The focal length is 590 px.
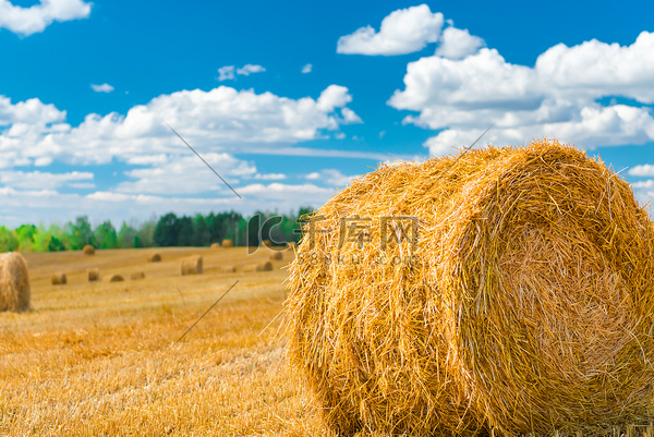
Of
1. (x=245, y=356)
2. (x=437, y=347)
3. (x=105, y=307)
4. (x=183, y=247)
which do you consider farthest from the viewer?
(x=183, y=247)

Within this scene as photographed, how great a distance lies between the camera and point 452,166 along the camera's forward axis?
524 cm

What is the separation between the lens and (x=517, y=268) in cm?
487

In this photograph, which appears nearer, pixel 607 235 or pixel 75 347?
pixel 607 235

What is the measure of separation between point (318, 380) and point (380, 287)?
117 centimetres

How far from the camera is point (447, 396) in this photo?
475cm

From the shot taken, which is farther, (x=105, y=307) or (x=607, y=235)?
(x=105, y=307)

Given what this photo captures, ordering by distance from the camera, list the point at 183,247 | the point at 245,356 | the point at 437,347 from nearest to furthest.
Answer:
the point at 437,347 → the point at 245,356 → the point at 183,247

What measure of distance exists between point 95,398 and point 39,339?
15.2 feet

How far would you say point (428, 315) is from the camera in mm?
4570

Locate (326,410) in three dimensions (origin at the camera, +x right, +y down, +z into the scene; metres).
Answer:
(-0.01, 1.78, 5.38)

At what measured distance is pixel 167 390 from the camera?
21.9 feet

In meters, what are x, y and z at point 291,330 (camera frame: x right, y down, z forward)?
(-0.33, 1.04, 5.41)

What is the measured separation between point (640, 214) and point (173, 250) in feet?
156

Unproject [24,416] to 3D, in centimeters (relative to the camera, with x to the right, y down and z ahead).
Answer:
(-303, 199, 584)

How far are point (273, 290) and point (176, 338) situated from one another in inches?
363

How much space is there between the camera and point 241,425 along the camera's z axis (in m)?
5.33

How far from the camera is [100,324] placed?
12.2m

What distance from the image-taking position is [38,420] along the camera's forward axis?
5.62 meters

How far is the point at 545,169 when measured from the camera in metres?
5.12

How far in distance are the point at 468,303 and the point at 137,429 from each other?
3173 mm

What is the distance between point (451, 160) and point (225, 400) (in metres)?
3.39

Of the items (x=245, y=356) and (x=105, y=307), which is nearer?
(x=245, y=356)
